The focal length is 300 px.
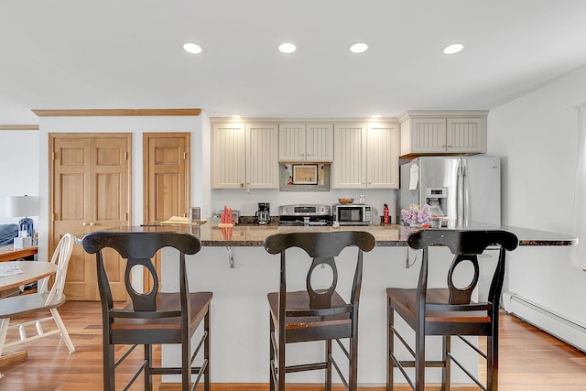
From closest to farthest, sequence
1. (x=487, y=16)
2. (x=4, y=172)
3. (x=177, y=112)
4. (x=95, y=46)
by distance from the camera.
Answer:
(x=487, y=16)
(x=95, y=46)
(x=177, y=112)
(x=4, y=172)

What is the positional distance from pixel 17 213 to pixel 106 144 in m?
1.28

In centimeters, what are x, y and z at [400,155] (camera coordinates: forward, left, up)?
(407, -145, 54)

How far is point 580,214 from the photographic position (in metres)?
2.40

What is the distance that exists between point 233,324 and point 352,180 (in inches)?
104

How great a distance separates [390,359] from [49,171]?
4128 millimetres

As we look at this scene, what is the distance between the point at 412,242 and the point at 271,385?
3.74 ft

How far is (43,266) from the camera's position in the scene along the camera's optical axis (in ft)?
8.14

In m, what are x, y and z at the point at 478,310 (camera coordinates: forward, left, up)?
(1.35, -0.83, -0.52)

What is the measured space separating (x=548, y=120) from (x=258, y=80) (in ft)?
9.12

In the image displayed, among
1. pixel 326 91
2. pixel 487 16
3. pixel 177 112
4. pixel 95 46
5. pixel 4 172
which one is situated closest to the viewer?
pixel 487 16

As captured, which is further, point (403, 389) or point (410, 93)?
point (410, 93)

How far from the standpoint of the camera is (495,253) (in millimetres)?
3211

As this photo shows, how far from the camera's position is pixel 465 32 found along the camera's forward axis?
1927mm

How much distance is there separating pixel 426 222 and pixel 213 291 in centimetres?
147

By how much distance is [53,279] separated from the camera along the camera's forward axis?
11.7 feet

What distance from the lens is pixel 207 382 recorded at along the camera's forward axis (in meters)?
1.73

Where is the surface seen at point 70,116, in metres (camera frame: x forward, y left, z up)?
(3.61, 2.68, 0.94)

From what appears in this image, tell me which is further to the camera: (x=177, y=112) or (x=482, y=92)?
(x=177, y=112)

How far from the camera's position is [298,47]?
211 centimetres

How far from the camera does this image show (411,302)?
1507mm

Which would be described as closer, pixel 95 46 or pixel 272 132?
pixel 95 46

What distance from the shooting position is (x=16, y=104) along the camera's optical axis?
3.43m
